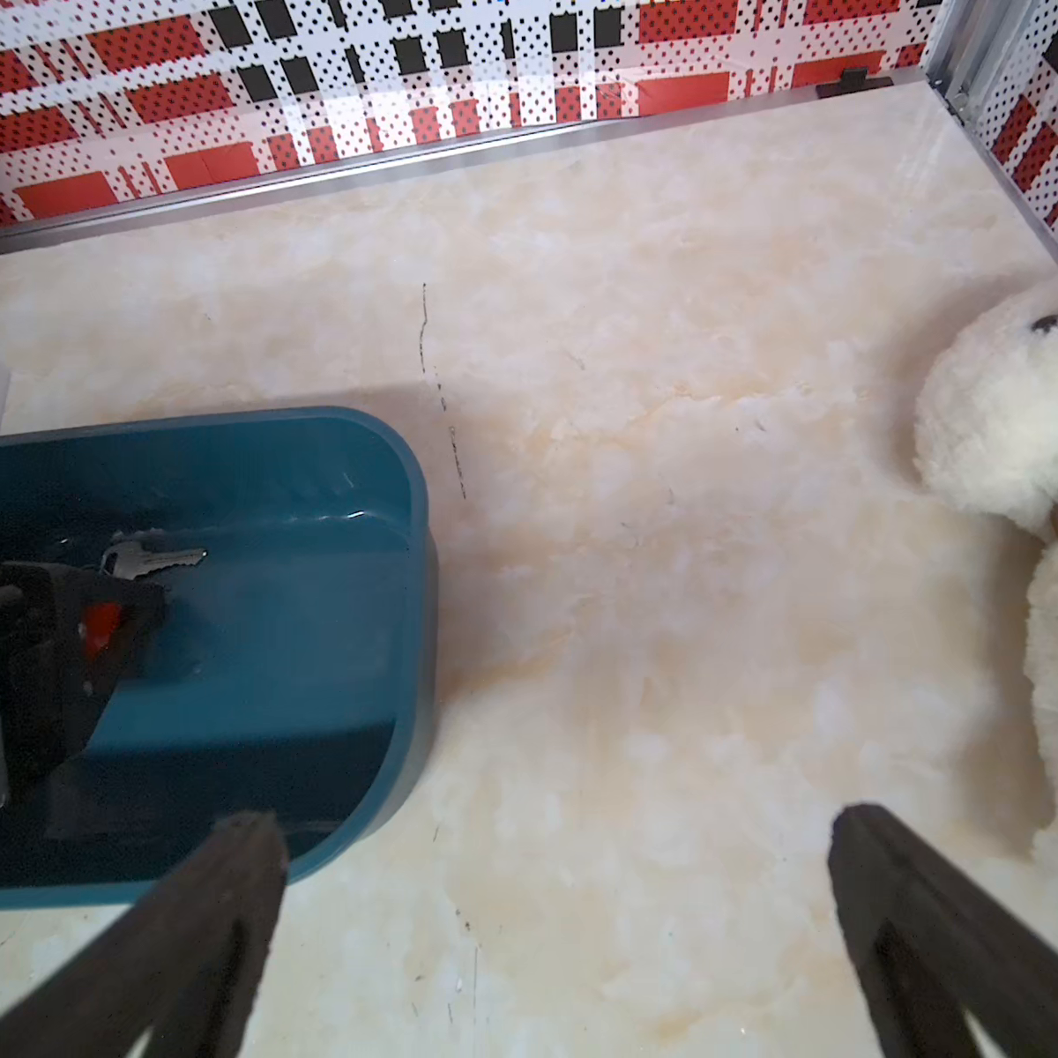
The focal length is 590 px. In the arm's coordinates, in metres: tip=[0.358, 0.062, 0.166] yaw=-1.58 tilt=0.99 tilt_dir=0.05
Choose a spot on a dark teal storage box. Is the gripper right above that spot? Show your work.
Dark teal storage box: at (271, 711)
Spot straight below the gripper: (587, 874)
Gap right in the image ≈ -0.138 m
Gap up in the image ≈ 0.058 m
Image right, in the arm's axes = (cos(yaw), sin(yaw)) = (cos(-1.58), sin(-1.58)) = (-0.009, -1.000)
Image up, in the arm's axes = (-sin(yaw), cos(yaw)) = (1.000, -0.009)
Move = gap right × image right + gap up × image up = -0.138 × (-0.009, -1.000) + 0.058 × (1.000, -0.009) = (0.059, 0.137) m
Target = tip + move = (0.358, 0.062) + (0.059, 0.137) = (0.417, 0.199) m
Length of the move = √(0.059² + 0.137²) = 0.149 m
Lined up (within 0.02 m)? 0.149 ≥ 0.02, so no
